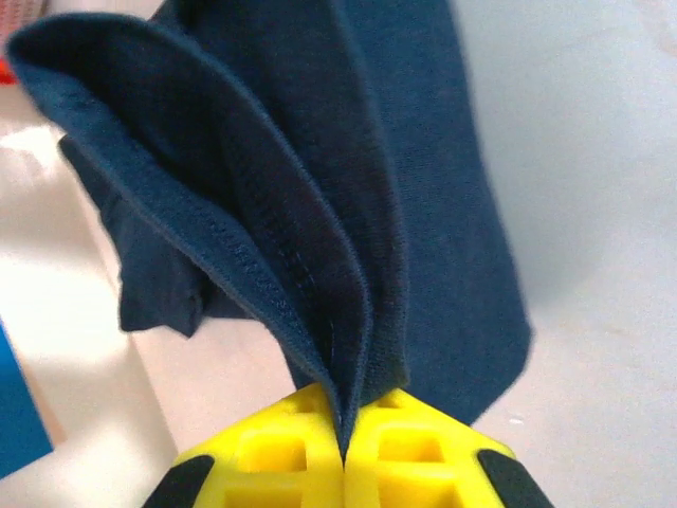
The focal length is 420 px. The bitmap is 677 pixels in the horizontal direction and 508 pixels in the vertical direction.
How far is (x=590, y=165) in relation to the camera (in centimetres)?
16.4

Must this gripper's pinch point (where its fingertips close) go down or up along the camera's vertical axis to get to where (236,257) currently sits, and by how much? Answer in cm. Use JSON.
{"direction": "up", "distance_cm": 3.4}

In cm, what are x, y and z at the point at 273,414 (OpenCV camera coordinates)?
(-1.2, 3.0, 7.7)

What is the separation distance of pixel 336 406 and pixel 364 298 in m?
0.021

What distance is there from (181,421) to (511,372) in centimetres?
50.3

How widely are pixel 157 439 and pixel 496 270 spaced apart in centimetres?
60.6

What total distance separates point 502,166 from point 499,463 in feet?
0.500

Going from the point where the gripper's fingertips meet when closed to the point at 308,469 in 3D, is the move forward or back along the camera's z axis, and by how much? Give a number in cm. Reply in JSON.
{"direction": "back", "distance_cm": 3.3}

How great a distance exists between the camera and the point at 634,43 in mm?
145

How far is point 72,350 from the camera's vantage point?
563 millimetres

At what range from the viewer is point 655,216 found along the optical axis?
0.155 metres

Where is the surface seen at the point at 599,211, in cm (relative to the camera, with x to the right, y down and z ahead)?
(10.5, -1.7, 16.6)

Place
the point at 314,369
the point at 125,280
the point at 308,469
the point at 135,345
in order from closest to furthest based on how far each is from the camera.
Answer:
the point at 308,469
the point at 314,369
the point at 125,280
the point at 135,345

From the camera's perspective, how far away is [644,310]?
0.544 ft

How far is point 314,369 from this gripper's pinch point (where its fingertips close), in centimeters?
1.8

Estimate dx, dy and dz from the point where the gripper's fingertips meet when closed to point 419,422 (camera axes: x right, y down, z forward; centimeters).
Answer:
(1.2, -0.5, -2.1)

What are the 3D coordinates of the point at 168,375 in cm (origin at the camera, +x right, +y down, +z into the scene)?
(-22.4, 16.0, 54.4)

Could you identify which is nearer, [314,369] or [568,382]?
[314,369]

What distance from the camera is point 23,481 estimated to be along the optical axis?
507 mm

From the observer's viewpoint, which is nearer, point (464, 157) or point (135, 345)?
point (464, 157)

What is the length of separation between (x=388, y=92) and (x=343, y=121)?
0.282 feet

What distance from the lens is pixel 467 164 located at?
181 millimetres

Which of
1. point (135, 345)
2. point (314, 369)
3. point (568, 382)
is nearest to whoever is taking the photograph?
point (314, 369)

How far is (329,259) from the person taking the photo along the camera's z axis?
0.086m

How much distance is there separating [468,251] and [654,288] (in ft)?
0.235

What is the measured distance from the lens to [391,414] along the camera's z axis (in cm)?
7.6

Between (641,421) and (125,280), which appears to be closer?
(641,421)
